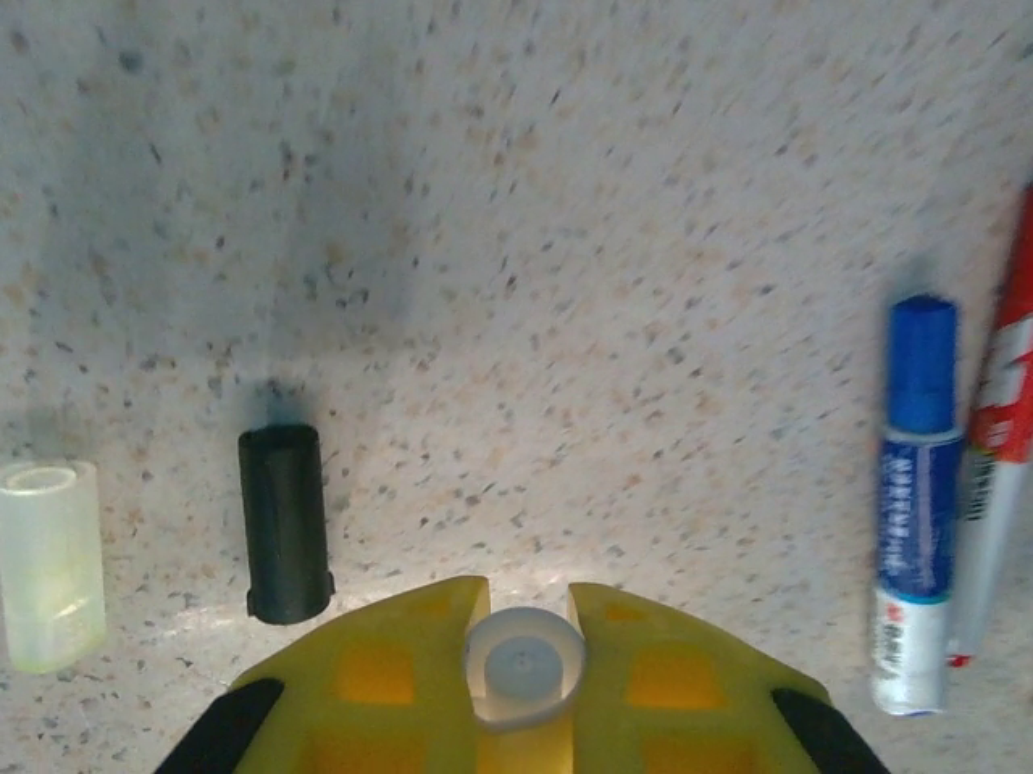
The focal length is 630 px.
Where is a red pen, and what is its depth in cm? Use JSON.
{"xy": [1003, 421], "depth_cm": 17.4}
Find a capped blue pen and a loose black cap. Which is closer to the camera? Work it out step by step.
Capped blue pen: pixel (917, 500), depth ≈ 16.7 cm
Loose black cap: pixel (288, 524), depth ≈ 12.0 cm
Compare the depths: 12.0 < 16.7
Closer to the camera: loose black cap
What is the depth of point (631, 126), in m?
0.132
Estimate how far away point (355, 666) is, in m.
0.070
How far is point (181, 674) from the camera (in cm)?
13.5
